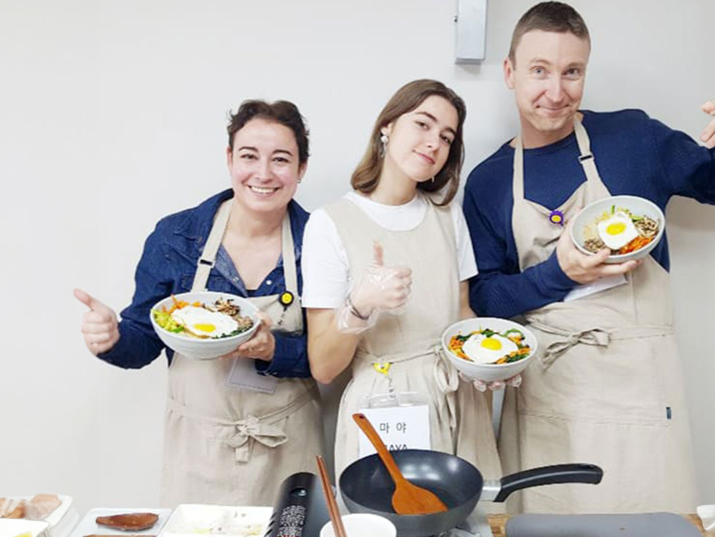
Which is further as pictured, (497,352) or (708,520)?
(497,352)

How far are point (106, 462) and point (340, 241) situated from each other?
1.26 metres

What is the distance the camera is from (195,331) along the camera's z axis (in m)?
1.99

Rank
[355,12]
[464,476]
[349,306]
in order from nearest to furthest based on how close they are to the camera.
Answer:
[464,476], [349,306], [355,12]

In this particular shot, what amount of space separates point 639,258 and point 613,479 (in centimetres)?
63

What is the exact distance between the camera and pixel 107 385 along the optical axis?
2734 mm

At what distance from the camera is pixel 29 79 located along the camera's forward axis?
2580mm

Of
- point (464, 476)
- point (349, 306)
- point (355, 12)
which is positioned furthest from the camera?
point (355, 12)

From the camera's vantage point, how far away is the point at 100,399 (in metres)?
2.74

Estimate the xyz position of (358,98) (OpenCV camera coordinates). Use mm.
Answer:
(3, -548, 2566)

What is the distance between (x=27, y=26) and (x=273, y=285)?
1.18 meters

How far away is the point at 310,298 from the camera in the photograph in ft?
6.85

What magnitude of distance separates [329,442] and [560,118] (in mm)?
1262

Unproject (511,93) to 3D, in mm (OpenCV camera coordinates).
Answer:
(503, -570, 2565)

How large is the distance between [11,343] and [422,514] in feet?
6.23

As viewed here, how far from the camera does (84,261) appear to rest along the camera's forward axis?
2.66 meters

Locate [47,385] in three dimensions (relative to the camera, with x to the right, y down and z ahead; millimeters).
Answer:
(-1039, 392, 2727)

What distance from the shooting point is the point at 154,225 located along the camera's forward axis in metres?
2.65

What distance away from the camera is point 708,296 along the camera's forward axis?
2653 mm

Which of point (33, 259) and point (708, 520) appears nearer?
point (708, 520)

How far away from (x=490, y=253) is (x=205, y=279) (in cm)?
83

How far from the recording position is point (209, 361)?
2.26m

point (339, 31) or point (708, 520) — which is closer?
point (708, 520)
